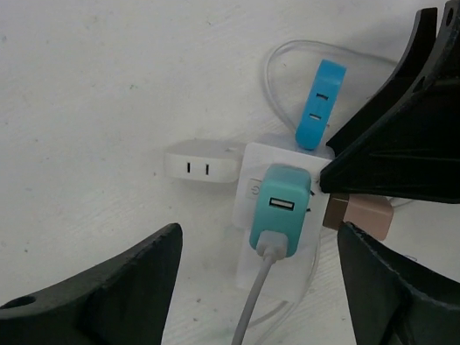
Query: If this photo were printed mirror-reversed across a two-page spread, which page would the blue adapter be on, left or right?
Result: left
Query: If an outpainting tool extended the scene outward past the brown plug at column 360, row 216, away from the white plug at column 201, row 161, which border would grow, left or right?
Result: right
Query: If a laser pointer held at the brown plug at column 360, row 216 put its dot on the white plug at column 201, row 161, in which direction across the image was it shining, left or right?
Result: left
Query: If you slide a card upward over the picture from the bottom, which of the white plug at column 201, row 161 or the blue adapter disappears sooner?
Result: the white plug
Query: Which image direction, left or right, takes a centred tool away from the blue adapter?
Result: left
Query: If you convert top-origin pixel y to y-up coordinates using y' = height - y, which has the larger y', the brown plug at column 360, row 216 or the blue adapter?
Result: the blue adapter
